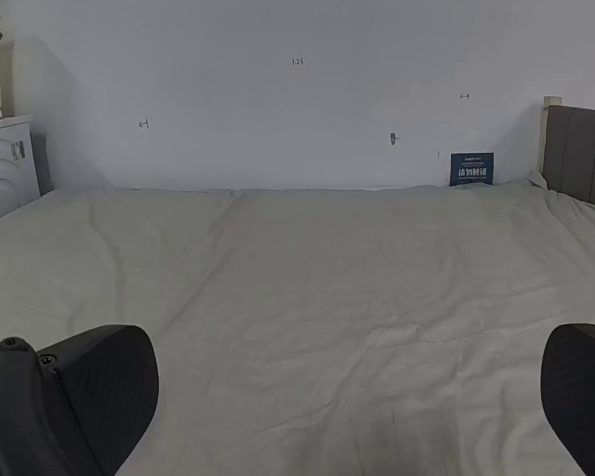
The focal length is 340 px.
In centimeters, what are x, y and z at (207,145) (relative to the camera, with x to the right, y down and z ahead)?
(-35.3, -33.9, 126.1)

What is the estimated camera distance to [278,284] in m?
0.650

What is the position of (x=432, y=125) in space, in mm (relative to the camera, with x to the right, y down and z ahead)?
(484, -395, 1115)

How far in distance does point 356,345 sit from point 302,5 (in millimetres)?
1093

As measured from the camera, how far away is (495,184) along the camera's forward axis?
1.080 meters

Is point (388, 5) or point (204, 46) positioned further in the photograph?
point (204, 46)

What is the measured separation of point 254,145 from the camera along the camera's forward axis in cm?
123.3

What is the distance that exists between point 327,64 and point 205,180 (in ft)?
2.114

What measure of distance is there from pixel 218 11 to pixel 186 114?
0.411 metres

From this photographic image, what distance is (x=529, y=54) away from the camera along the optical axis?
0.940 meters

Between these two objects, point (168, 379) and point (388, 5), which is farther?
point (388, 5)

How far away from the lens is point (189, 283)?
0.659 m

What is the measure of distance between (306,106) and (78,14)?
1.139 m

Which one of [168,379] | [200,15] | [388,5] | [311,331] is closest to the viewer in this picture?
[168,379]

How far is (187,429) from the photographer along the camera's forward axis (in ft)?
1.213

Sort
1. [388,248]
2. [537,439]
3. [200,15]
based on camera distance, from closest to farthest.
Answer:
[537,439], [388,248], [200,15]

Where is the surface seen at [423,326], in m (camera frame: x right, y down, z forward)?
(0.187, 0.144, 0.500)

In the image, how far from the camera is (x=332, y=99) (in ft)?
3.700

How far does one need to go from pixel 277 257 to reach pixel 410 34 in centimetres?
89.0

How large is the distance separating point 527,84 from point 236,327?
1.263 m

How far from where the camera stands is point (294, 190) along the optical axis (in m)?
1.192

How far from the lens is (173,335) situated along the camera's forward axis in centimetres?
52.4

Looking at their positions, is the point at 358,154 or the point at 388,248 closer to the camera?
the point at 388,248
